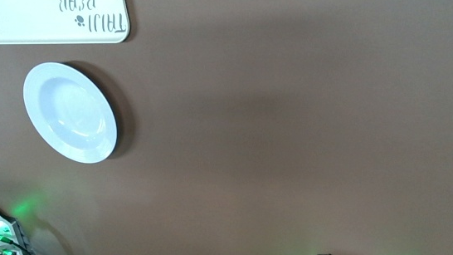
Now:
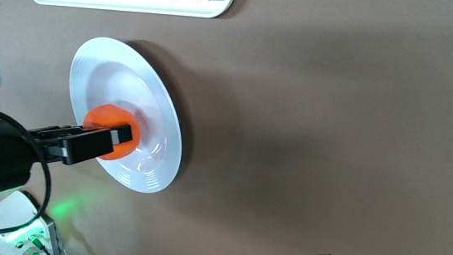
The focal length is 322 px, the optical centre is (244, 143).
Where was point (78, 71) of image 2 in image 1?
[30, 88]
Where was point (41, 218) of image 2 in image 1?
[3, 220]
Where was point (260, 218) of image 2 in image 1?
[175, 158]
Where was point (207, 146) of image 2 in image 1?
[132, 121]
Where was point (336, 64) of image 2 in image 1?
[191, 59]
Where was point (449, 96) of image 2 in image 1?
[243, 66]
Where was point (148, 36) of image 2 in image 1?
[78, 58]
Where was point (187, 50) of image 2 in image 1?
[107, 63]
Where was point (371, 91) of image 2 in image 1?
[210, 70]
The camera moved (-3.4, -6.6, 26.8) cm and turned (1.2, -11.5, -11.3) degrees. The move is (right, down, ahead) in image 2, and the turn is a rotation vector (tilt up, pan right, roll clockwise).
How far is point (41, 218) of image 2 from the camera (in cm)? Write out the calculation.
Same point in image 1: (3, 220)
Lens distortion: small
Corrected for the turn = (3, 220) rotated by (-1.2, 11.5, 11.3) degrees = (81, 180)
Parallax in x = 81 − 41 = 40 px
Pixels from centre = 81 − 244 = -163 px
Depth = (focal length × move right − pixels from centre × move ahead) ÷ parallax = (322 × (-3.4) − (-163) × 26.8) ÷ 40 = (-1094.8 − (-4368.4)) ÷ 40 = 3273.6 ÷ 40 = 81.8 cm
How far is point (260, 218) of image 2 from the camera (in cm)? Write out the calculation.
Same point in image 1: (175, 158)
Lens distortion: small
Corrected for the turn = (175, 158) rotated by (-1.2, 11.5, 11.3) degrees = (238, 157)
Parallax in y = 157 − 218 = -61 px
Pixels from centre = 157 − 143 = 14 px
Depth = (focal length × move down − pixels from centre × move ahead) ÷ parallax = (322 × (-6.6) − 14 × 26.8) ÷ (-61) = (-2125.2 − 375.2) ÷ (-61) = -2500.4 ÷ (-61) = 41.0 cm
